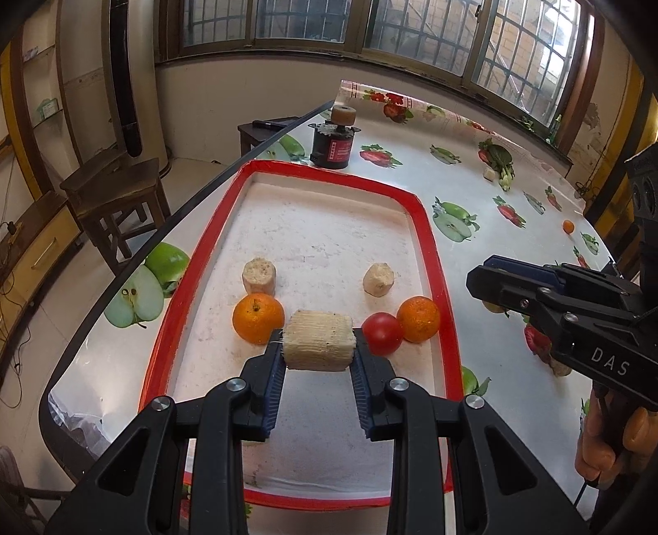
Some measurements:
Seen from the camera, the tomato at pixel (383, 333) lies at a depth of 0.171m.
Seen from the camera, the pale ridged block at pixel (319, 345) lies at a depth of 0.103m.
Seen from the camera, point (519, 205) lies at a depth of 0.424m.
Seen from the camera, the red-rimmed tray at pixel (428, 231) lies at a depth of 0.255m.
